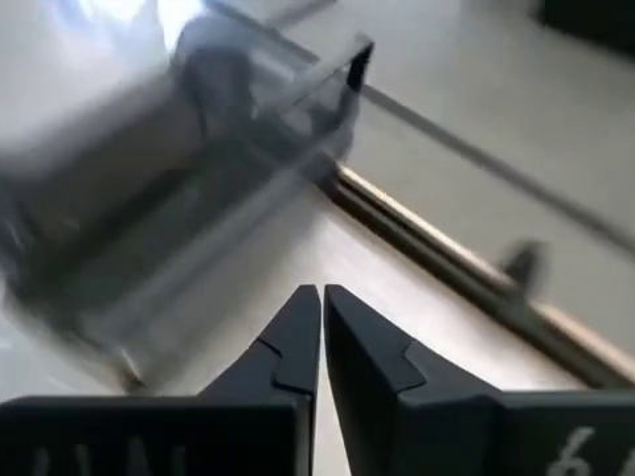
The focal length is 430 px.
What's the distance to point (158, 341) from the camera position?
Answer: 0.30 meters
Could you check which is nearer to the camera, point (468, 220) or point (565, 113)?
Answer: point (468, 220)
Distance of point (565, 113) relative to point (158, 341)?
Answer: 2.02 meters
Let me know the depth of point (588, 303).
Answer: 1.35 meters
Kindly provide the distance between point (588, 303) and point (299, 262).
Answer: 1.31 meters
